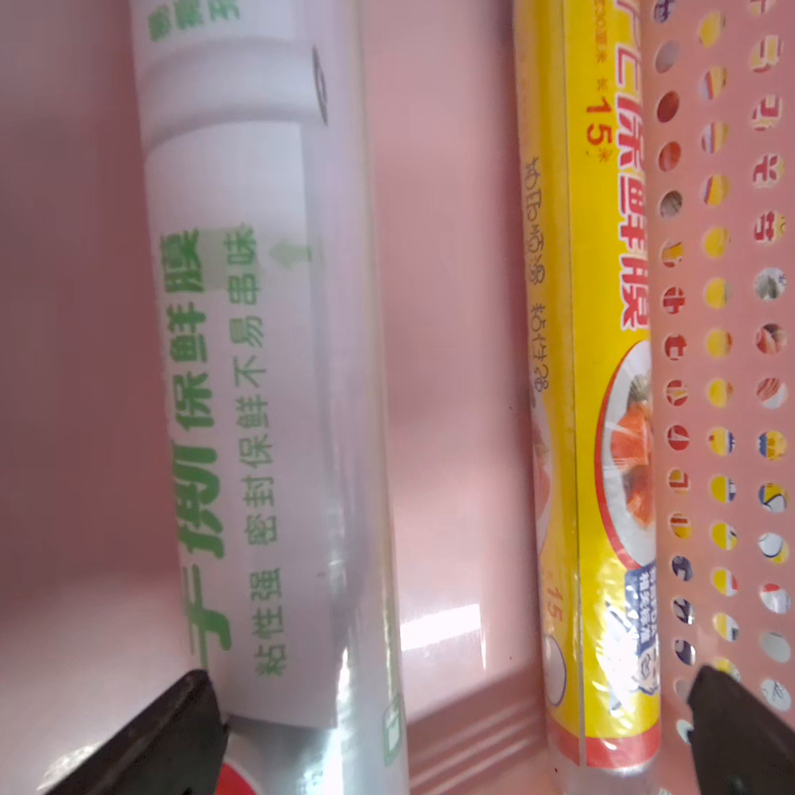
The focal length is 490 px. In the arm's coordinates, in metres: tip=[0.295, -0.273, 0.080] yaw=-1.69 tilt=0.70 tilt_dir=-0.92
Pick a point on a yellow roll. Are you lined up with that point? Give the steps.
Yellow roll: pixel (590, 332)
Where the gripper would land if lowered vertically: (353, 577)
Error right in the image ≈ 0.063 m
Error up in the image ≈ 0.071 m
Image right, in the arm's axes = (cos(yaw), sin(yaw)) = (cos(-1.69), sin(-1.69)) = (-0.119, -0.993)
Image up, in the arm's axes = (-sin(yaw), cos(yaw)) = (0.993, -0.119)
Move = error right × image right + error up × image up = 0.063 × (-0.119, -0.993) + 0.071 × (0.993, -0.119) = (0.063, -0.071) m
Target = tip + move = (0.295, -0.273) + (0.063, -0.071) = (0.358, -0.344) m
Length of the move = √(0.063² + (-0.071)²) = 0.095 m
Lined up (within 0.02 m)? 0.095 ≥ 0.02, so no
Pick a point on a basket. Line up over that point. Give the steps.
Basket: pixel (743, 378)
Where the gripper would land if lowered vertically: (353, 577)
Error right in the image ≈ 0.104 m
Error up in the image ≈ 0.058 m
Image right, in the arm's axes = (cos(yaw), sin(yaw)) = (cos(-1.69), sin(-1.69)) = (-0.119, -0.993)
Image up, in the arm's axes = (-sin(yaw), cos(yaw)) = (0.993, -0.119)
Move = error right × image right + error up × image up = 0.104 × (-0.119, -0.993) + 0.058 × (0.993, -0.119) = (0.045, -0.110) m
Target = tip + move = (0.295, -0.273) + (0.045, -0.110) = (0.340, -0.383) m
Length of the move = √(0.045² + (-0.110)²) = 0.119 m
Lined up already (within 0.02 m)? 0.119 ≥ 0.02, so no
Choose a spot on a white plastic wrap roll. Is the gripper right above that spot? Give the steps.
White plastic wrap roll: pixel (248, 332)
Where the gripper would land if lowered vertically: (353, 577)
Error right in the image ≈ -0.037 m
Error up in the image ≈ 0.063 m
Image right, in the arm's axes = (cos(yaw), sin(yaw)) = (cos(-1.69), sin(-1.69)) = (-0.119, -0.993)
Image up, in the arm's axes = (-sin(yaw), cos(yaw)) = (0.993, -0.119)
Move = error right × image right + error up × image up = -0.037 × (-0.119, -0.993) + 0.063 × (0.993, -0.119) = (0.067, 0.029) m
Target = tip + move = (0.295, -0.273) + (0.067, 0.029) = (0.362, -0.244) m
Length of the move = √(0.067² + 0.029²) = 0.073 m
Lined up (within 0.02 m)? 0.073 ≥ 0.02, so no
